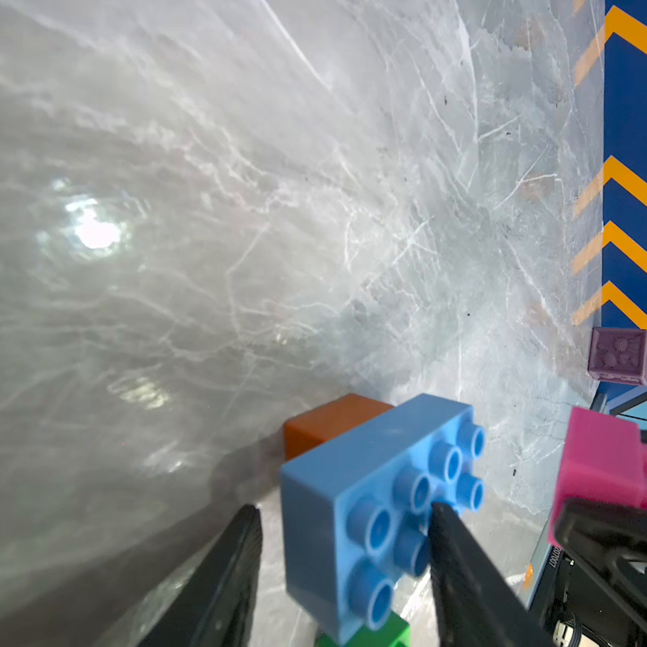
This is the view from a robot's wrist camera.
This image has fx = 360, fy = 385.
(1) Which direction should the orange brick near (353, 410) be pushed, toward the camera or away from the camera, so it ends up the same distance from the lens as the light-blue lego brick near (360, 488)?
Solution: toward the camera
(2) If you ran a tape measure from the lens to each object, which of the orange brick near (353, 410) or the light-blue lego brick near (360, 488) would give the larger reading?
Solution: the orange brick
